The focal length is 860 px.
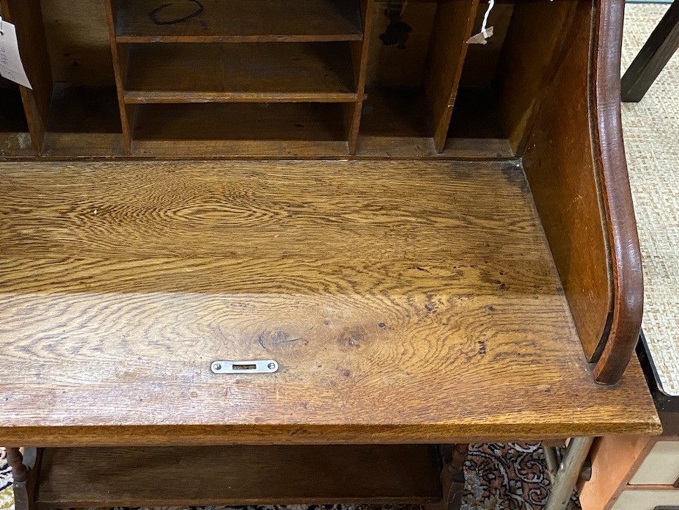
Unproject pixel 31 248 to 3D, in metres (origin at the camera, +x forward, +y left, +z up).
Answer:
(1.19, 0.43, 0.01)

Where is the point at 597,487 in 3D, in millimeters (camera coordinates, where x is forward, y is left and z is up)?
(1453, -402, -362)

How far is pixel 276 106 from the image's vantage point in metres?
1.39

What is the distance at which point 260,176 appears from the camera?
1.32 m

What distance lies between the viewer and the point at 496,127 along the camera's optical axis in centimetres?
141

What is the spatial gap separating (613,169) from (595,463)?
0.58 meters

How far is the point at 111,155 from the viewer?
4.23 ft

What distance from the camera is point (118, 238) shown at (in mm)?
1218

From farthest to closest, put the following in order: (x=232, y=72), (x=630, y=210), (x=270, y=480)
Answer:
(x=270, y=480)
(x=232, y=72)
(x=630, y=210)

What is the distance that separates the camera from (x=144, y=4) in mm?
1185

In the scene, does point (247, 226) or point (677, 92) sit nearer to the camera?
point (247, 226)

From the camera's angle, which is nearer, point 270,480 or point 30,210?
point 30,210

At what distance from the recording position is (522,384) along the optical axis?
1.13 metres

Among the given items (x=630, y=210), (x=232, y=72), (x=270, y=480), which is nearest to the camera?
(x=630, y=210)

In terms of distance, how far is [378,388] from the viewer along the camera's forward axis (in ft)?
3.63

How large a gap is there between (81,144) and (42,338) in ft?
1.12

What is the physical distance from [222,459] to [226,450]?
19 millimetres

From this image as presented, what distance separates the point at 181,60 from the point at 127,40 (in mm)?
171

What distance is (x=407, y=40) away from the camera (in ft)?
4.50

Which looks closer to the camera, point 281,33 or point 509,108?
point 281,33

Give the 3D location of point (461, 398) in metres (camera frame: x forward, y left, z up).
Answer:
(1.11, -0.15, -0.17)

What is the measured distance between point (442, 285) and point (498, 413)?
0.20 m

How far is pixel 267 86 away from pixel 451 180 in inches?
12.8
